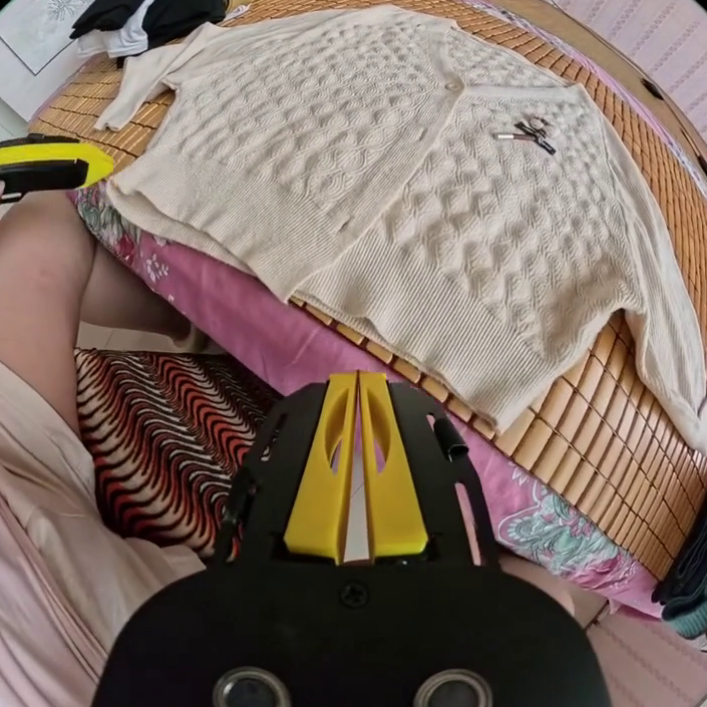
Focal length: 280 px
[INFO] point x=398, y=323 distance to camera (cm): 22.2
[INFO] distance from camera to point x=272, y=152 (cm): 23.7
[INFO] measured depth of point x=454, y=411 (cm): 22.2
